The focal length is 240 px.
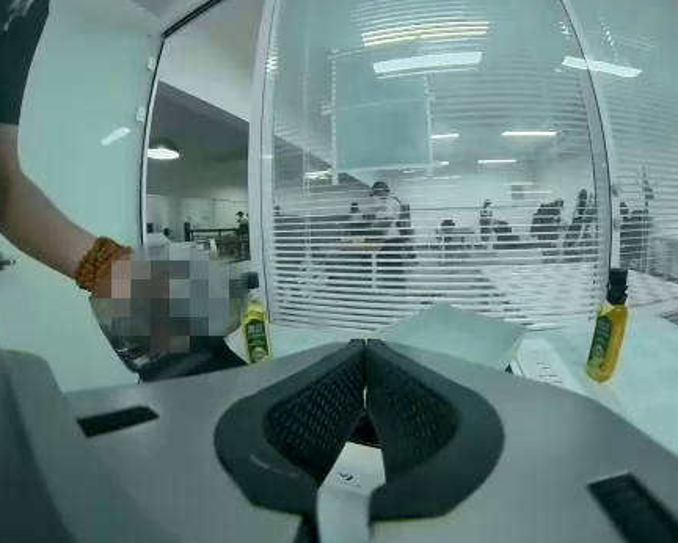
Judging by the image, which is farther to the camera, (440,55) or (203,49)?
(203,49)

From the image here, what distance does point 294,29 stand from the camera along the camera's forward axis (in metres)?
0.61

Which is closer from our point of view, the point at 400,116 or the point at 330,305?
the point at 400,116

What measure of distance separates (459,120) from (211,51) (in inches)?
85.52

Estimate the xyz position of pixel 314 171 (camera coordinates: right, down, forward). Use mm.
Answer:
(-85, -324, 734)

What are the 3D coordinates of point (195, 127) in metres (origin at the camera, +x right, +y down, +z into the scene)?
(-1.715, -1.573, 2.238)

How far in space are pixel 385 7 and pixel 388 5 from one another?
0.01 m

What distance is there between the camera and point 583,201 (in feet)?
1.47

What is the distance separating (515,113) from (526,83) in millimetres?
107

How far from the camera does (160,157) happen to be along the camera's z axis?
2.94 meters

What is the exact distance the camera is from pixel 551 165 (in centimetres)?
46.2

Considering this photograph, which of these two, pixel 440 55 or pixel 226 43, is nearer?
pixel 440 55

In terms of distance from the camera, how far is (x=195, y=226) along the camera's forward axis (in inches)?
172.46

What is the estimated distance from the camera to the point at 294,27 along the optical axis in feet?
2.01

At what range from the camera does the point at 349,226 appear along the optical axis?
733mm

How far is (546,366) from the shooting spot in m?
0.26

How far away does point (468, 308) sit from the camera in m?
0.64

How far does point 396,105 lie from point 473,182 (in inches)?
12.91

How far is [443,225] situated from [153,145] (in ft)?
12.19

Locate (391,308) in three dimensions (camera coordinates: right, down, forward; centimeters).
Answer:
(16.0, 11.7, 72.9)

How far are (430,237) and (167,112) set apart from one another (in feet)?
8.53
